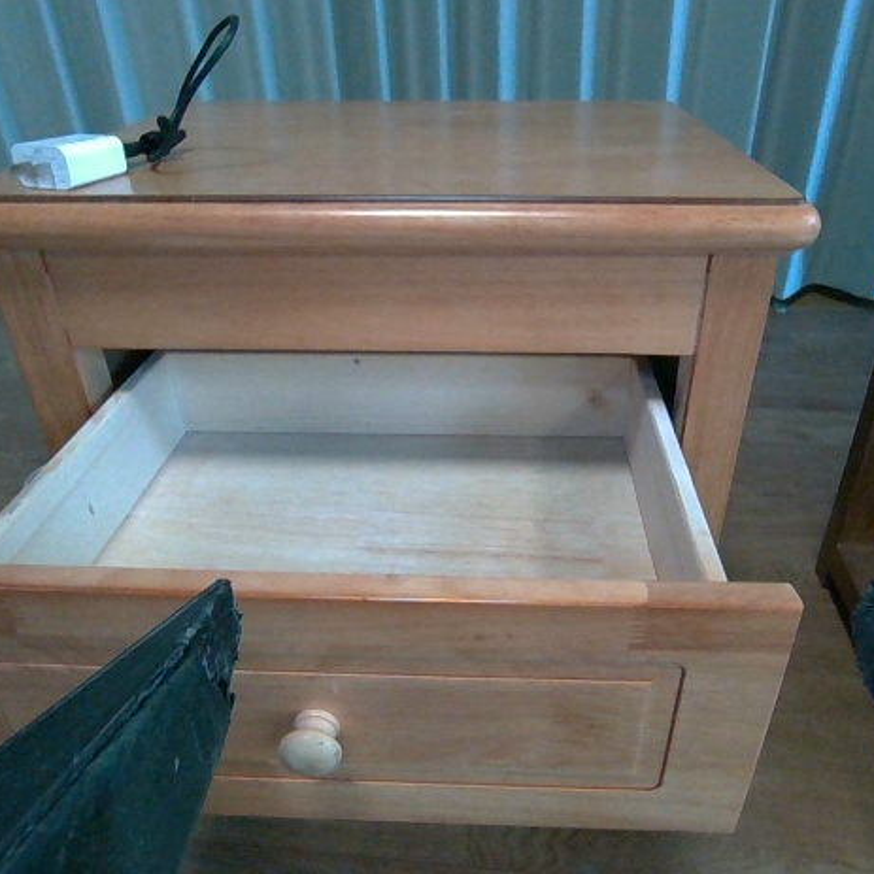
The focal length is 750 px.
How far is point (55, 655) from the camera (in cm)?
29.7
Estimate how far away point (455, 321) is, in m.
0.430
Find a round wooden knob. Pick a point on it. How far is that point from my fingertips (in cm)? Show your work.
Where the fingertips would meet: at (530, 598), depth ≈ 10.0 cm
Round wooden knob: at (308, 750), depth ≈ 29.2 cm
Forward = object depth - fingertip depth = 29.2 - 10.0 = 19.2 cm
Right of the fingertips ≈ -7.1 cm
Down from the fingertips ≈ 10.2 cm
Total distance = sqrt(forward^2 + right^2 + down^2) = sqrt(19.2^2 + (-7.1)^2 + 10.2^2) = 22.9 cm
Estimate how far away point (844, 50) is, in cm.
135.0
